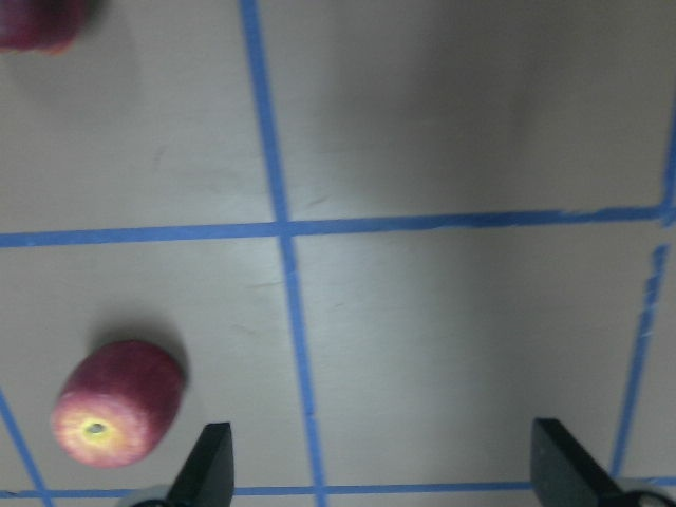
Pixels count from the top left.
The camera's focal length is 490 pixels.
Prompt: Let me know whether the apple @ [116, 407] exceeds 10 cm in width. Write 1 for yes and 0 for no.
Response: 0

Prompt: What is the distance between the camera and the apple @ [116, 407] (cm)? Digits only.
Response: 30.6

